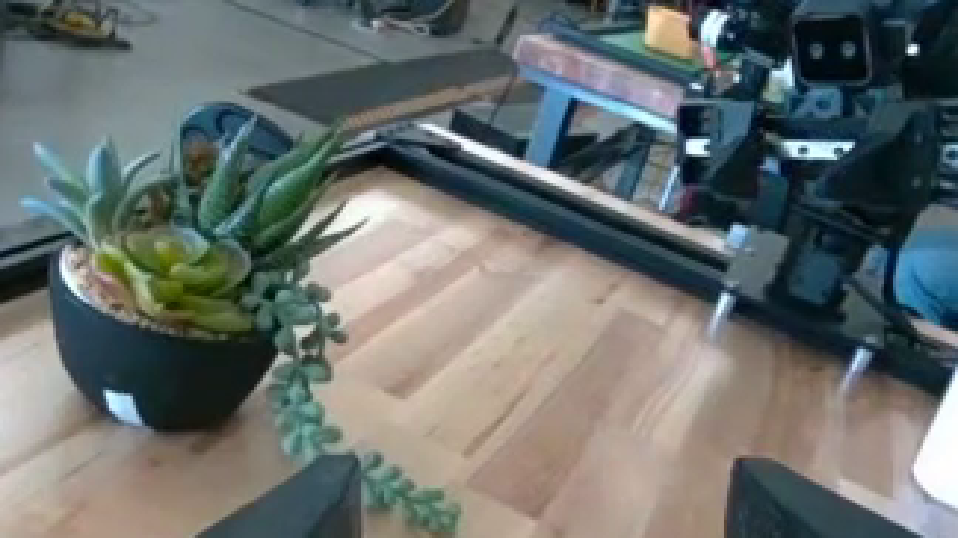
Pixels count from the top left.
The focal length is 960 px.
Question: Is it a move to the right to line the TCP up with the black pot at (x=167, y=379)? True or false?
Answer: false

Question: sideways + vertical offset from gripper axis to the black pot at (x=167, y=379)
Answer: left by 13.3 cm, down by 9.0 cm

